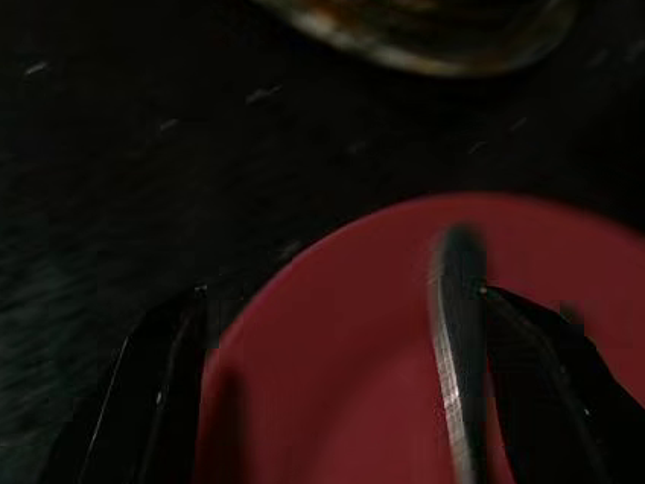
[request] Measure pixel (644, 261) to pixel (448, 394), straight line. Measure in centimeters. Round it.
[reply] 8cm
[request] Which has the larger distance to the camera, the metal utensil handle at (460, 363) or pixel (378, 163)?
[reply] pixel (378, 163)
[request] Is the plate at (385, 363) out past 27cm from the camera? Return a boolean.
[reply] false
